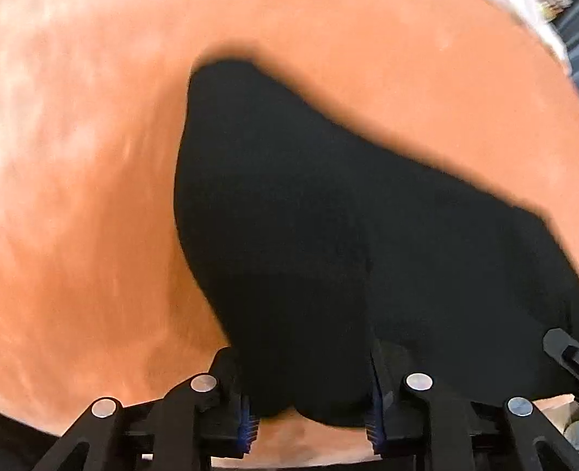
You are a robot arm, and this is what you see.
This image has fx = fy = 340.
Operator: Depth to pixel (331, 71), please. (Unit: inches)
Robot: 12.2 in
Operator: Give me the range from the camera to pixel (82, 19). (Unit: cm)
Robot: 22.9 cm
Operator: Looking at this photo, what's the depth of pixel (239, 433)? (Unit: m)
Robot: 0.069 m
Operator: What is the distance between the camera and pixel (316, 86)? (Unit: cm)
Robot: 29.5 cm
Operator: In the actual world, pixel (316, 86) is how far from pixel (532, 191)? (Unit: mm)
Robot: 345 mm
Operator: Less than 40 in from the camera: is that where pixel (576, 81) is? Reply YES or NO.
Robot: NO
